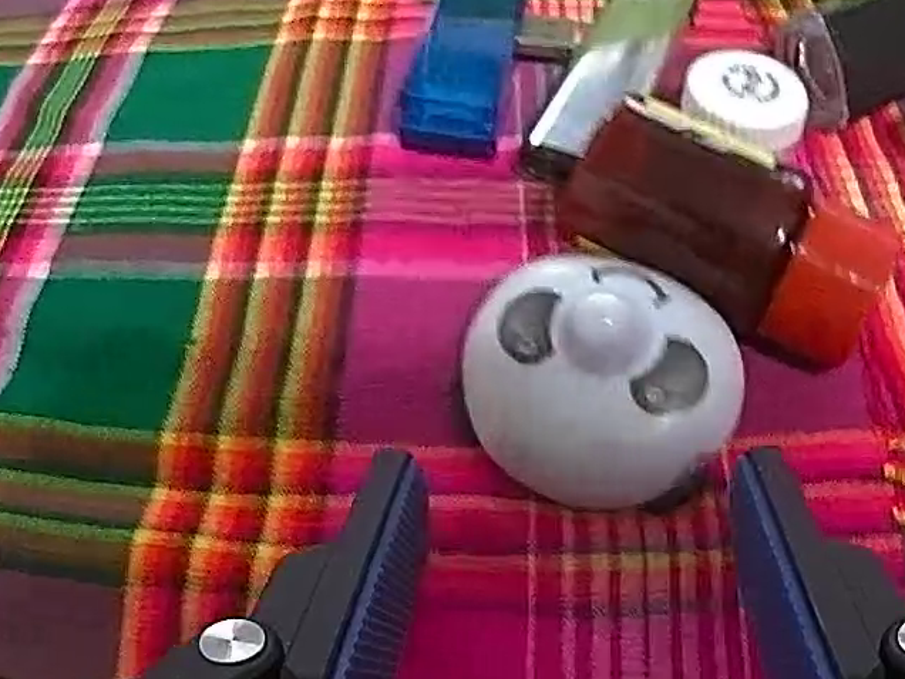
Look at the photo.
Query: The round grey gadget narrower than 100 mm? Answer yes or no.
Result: Yes
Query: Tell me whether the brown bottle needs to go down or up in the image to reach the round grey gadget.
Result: Down
